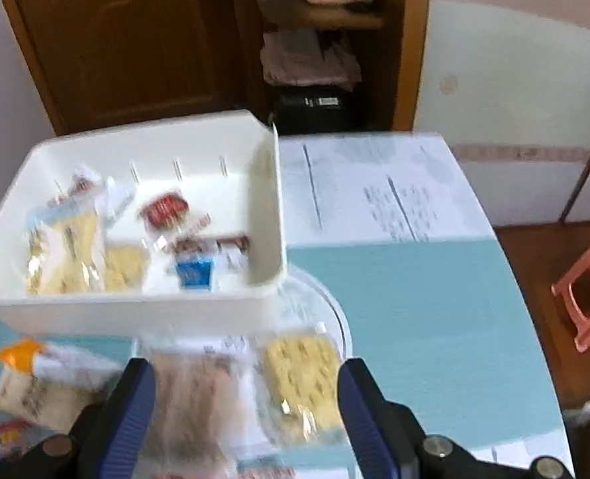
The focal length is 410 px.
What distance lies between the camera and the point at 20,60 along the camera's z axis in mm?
1174

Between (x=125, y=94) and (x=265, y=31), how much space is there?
0.608 metres

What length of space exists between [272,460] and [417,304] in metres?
0.198

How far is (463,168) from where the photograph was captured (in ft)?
3.612

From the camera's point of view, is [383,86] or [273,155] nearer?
[273,155]

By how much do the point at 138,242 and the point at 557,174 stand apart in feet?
4.287

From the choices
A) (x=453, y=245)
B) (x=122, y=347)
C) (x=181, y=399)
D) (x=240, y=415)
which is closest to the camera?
(x=181, y=399)

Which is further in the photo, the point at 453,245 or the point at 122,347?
the point at 453,245

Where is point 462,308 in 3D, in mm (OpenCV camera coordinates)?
(168, 66, 374)

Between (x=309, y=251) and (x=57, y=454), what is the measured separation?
36.7 cm

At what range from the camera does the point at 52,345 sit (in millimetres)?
327

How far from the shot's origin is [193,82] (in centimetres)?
146.7

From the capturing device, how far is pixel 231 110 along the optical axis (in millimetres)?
1587

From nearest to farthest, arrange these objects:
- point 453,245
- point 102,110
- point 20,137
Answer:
point 453,245 → point 20,137 → point 102,110

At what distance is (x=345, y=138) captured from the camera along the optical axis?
0.552 metres

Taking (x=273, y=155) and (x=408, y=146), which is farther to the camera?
(x=408, y=146)

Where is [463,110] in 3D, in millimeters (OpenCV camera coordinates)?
(442, -334, 954)

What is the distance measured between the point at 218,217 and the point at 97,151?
0.589ft

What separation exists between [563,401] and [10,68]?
2.125 meters

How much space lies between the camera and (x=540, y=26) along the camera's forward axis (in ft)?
2.497

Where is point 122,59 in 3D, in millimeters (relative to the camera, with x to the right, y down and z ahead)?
(-635, -700, 1333)

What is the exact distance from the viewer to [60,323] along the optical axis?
32.1 cm

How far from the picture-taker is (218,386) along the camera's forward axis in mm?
285
